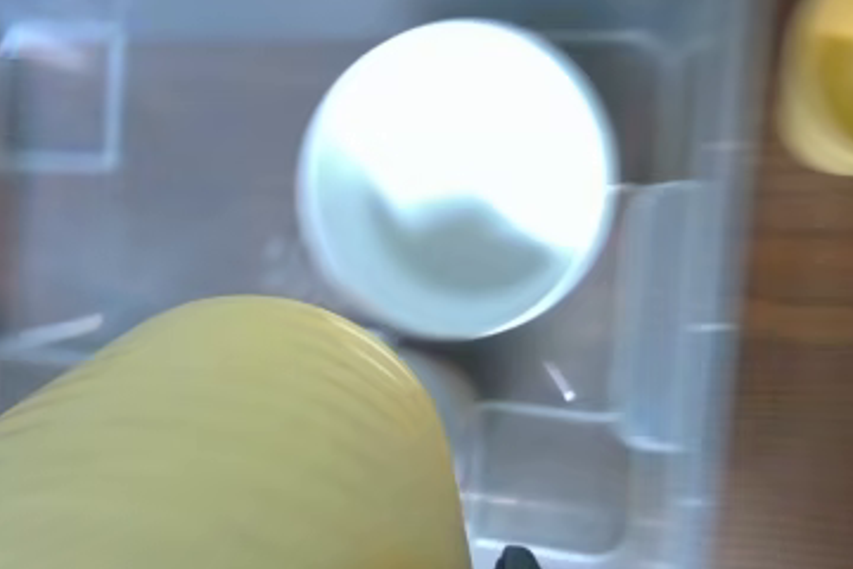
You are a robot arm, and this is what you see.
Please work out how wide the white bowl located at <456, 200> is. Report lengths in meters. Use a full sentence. The physical width of the white bowl located at <456, 200> comes out to 0.12 m.
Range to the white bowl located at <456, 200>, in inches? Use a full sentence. The estimated depth of the white bowl located at <456, 200> from the camera is 13 in.
